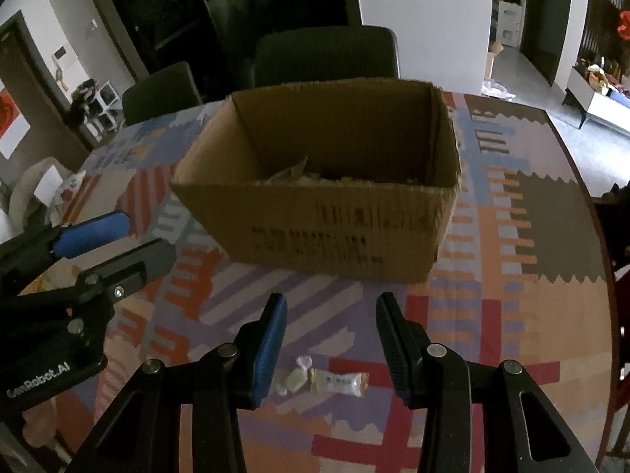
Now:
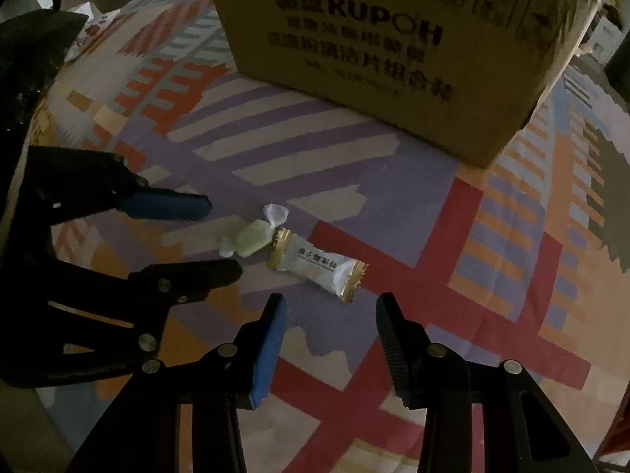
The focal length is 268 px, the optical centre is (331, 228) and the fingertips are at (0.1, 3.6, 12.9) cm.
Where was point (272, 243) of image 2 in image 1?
[309, 379]
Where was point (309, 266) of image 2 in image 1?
[335, 386]
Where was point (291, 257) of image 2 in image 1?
[323, 384]
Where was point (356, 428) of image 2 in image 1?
[399, 464]
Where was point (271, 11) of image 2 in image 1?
[250, 234]
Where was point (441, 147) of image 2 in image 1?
[391, 280]
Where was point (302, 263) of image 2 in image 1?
[331, 385]
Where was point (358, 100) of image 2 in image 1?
[326, 268]
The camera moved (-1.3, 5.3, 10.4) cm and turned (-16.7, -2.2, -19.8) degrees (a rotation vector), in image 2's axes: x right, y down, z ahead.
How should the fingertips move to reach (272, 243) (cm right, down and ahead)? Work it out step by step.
Same point in image 1: (309, 379)
Lens distortion: too large to triangulate
Depth by eye: about 16.6 cm
Right of the camera = (x - centre x) * depth / focal length = (272 - 331) * 16.6 / 268 = -3.7 cm
Down from the camera = (y - centre y) * depth / focal length = (243 - 228) * 16.6 / 268 = 0.9 cm
From the fingertips = (right, down, depth) - fingertips = (-3.7, 0.9, 16.6) - (0.1, 3.6, 12.9) = (-3.8, -2.7, 3.7) cm
Between the fingers? no
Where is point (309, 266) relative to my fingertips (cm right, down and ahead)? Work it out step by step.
Same point in image 1: (335, 386)
Lens distortion: too large to triangulate
Depth by eye: about 15.3 cm
Right of the camera = (x - centre x) * depth / focal length = (309 - 331) * 15.3 / 268 = -1.3 cm
Down from the camera = (y - centre y) * depth / focal length = (266 - 228) * 15.3 / 268 = 2.2 cm
From the fingertips = (right, down, depth) - fingertips = (-1.3, 2.2, 15.3) - (0.1, 3.6, 12.9) = (-1.4, -1.4, 2.4) cm
Between the fingers? no
